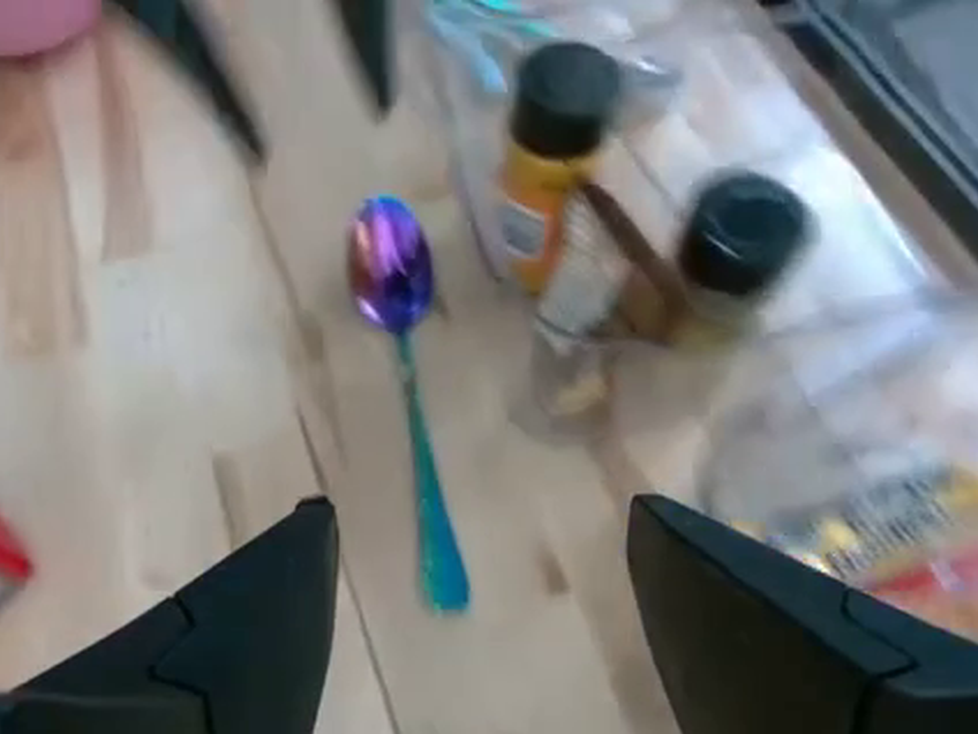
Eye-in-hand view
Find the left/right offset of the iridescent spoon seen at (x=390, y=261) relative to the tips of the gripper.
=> From here, 0.030 meters to the left.
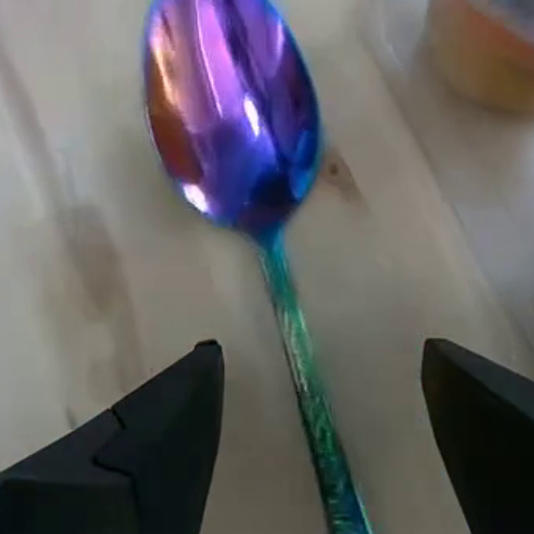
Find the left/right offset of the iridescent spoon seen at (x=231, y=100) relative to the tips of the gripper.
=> From here, 0.023 meters to the left.
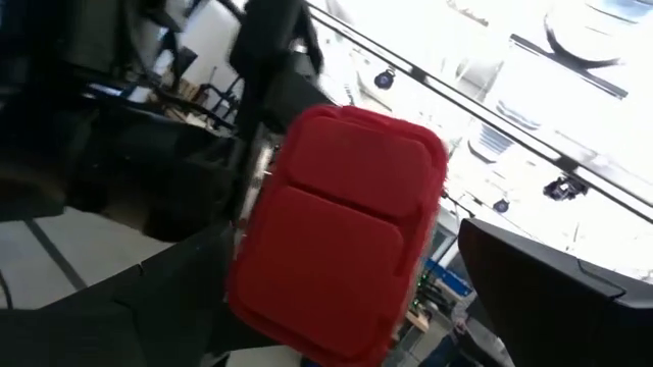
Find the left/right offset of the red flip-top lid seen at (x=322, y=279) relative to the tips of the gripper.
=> From here, 0.011 meters to the left.
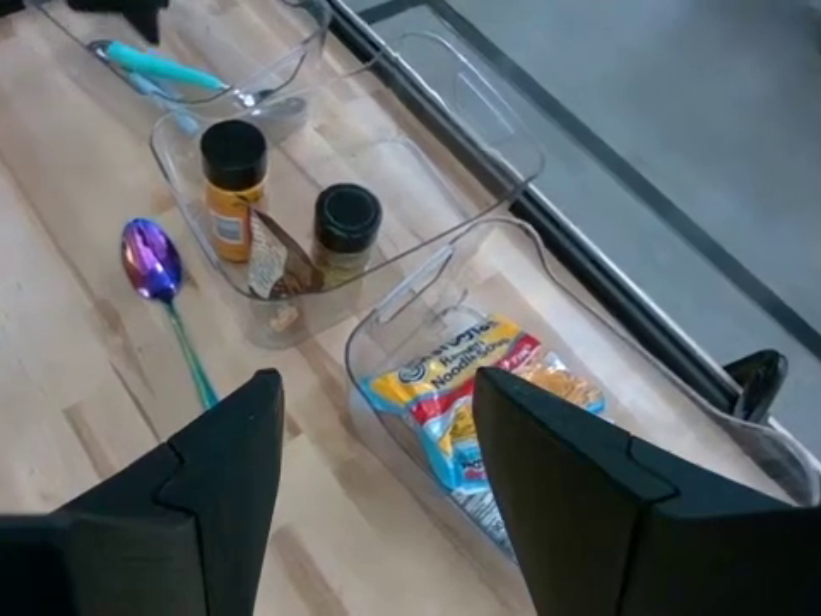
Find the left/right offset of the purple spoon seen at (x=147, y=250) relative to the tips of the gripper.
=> From here, 0.156 meters to the left.
